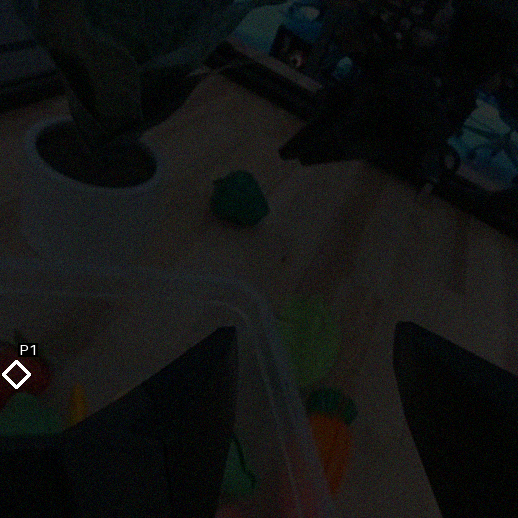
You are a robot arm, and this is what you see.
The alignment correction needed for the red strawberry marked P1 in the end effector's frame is 140 millimetres to the left and 79 millimetres down.
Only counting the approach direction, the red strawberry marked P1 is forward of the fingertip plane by 106 millimetres.
